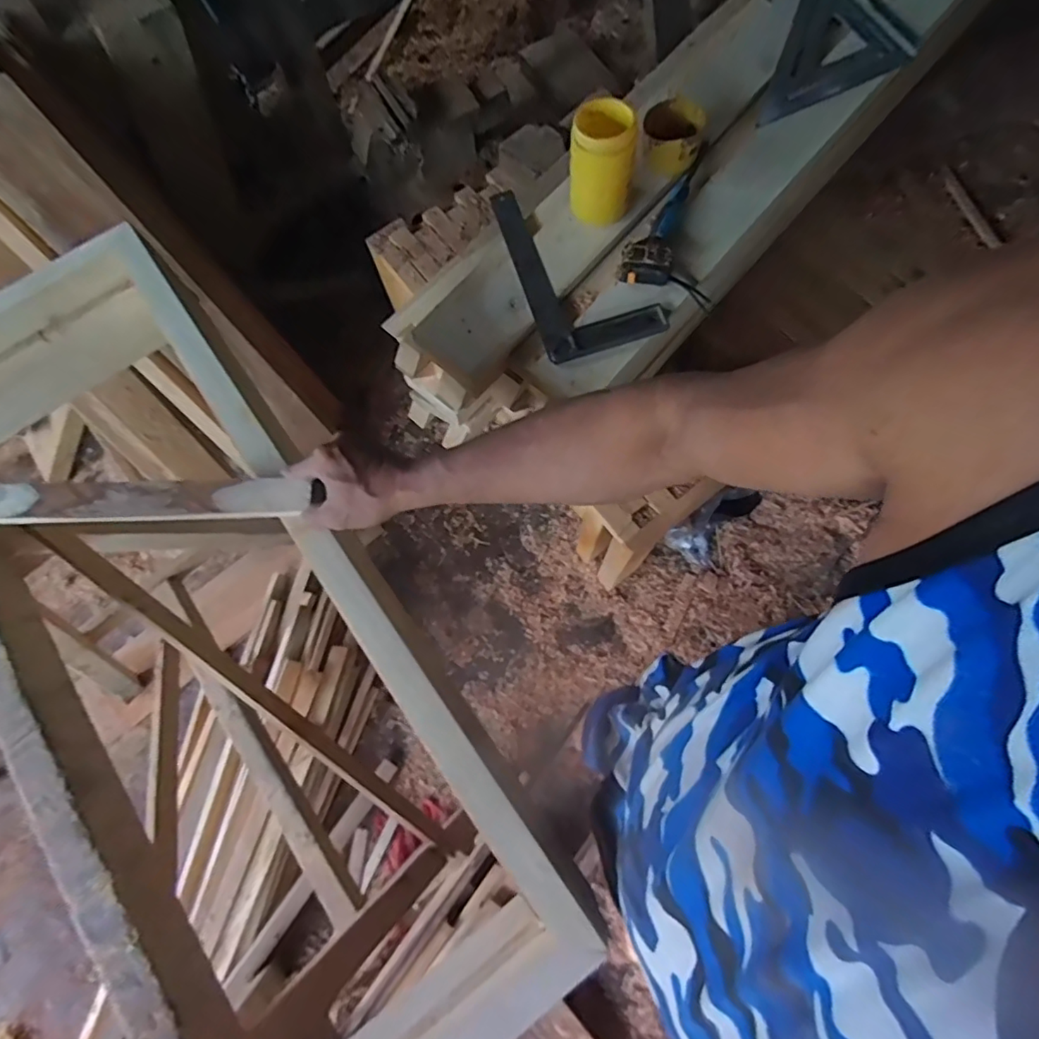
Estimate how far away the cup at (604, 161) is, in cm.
85.9
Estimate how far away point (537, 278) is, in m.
0.875
